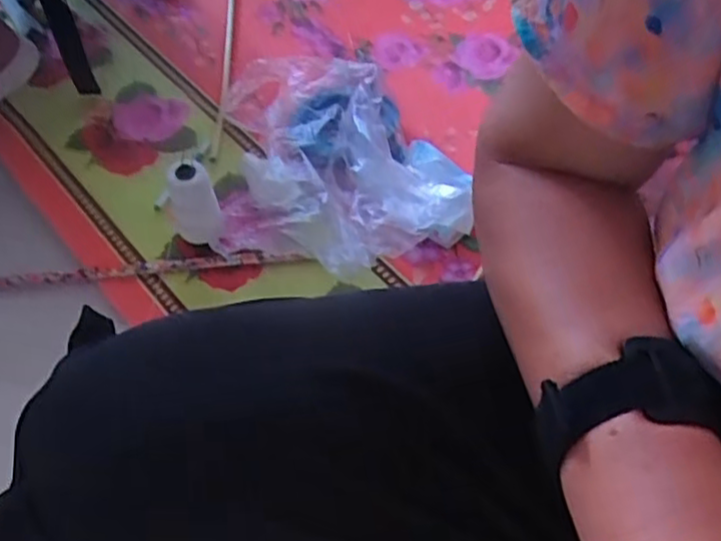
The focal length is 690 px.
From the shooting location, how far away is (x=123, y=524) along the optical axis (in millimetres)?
254

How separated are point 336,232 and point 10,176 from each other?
47.2 cm

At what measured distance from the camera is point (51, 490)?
256 mm

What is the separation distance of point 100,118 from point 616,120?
0.84m

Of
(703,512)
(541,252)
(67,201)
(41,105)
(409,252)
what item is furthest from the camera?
(41,105)

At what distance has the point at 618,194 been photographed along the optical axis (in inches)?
12.35

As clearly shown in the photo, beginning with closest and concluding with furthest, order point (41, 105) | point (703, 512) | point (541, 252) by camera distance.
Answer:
point (703, 512)
point (541, 252)
point (41, 105)

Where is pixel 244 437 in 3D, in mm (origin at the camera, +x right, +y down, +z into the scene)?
(-45, 65, 269)

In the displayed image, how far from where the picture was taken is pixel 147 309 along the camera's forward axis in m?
0.80

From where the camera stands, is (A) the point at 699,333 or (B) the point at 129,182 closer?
(A) the point at 699,333

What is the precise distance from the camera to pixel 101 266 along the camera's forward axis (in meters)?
0.84

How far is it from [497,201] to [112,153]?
27.88 inches

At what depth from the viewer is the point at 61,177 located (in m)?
0.88

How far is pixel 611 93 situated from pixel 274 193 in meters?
0.55

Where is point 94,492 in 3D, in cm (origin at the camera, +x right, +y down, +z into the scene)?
(-9.9, 8.2, 25.7)

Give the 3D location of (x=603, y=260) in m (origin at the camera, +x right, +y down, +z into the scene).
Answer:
(0.103, -0.004, 0.293)

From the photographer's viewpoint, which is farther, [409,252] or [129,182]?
[129,182]

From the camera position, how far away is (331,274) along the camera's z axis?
30.52 inches

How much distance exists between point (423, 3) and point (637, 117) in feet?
2.76

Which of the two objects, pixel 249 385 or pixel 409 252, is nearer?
pixel 249 385

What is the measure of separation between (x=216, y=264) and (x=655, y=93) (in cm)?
62.1

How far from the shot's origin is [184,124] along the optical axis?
91.0 cm

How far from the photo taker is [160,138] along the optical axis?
35.83 inches
